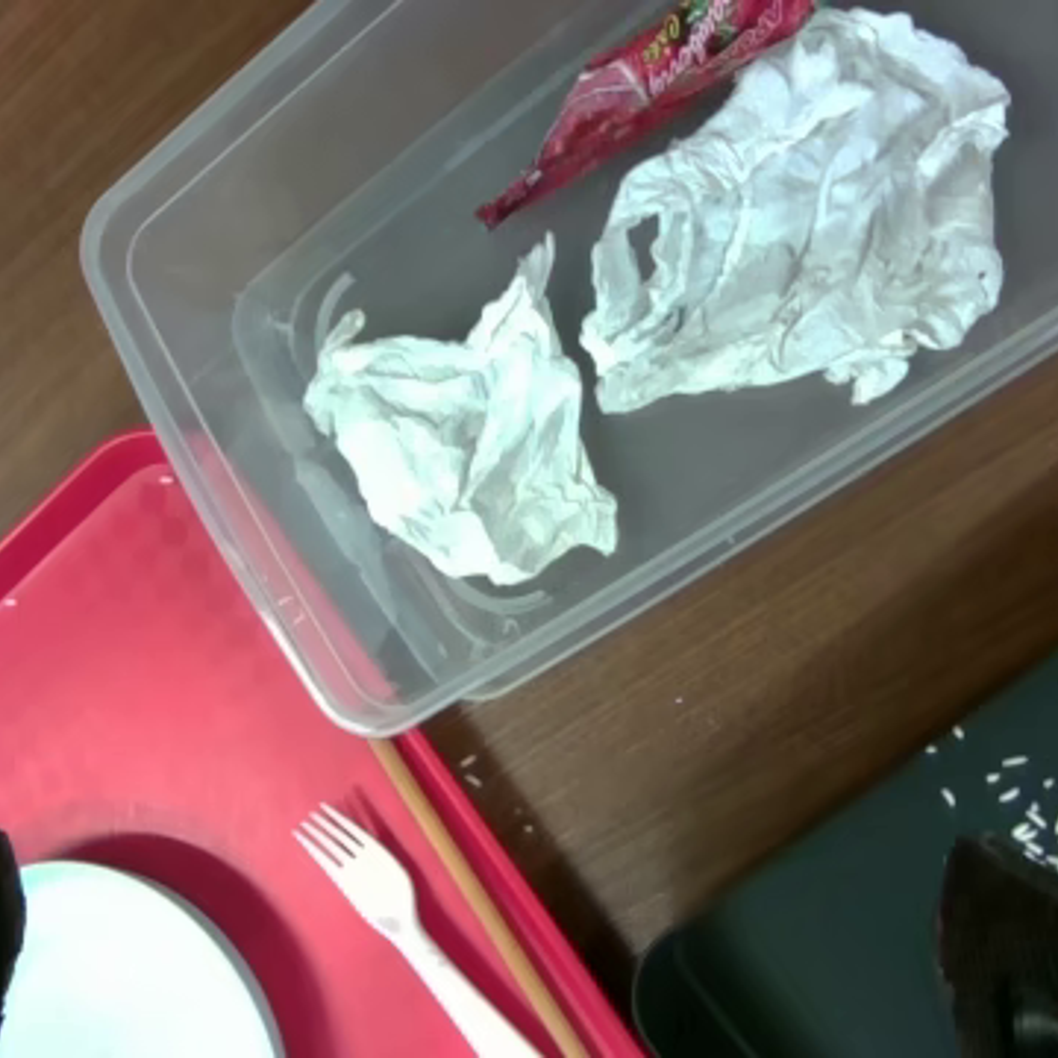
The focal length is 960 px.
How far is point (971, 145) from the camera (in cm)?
28.6
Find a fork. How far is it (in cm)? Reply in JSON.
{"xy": [357, 862], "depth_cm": 36.2}
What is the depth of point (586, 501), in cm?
32.8
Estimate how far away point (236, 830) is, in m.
0.381
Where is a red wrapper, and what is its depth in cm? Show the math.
Pixel: (645, 77)
Opposite edges: (608, 55), (655, 125)
Apparent span = sqrt((655 - 608)^2 + (125 - 55)^2) = 84 px
Actual span ≈ 2.9 cm
Depth = focal length * actual span / apparent span = 960 * 2.9 / 84 = 33.1 cm
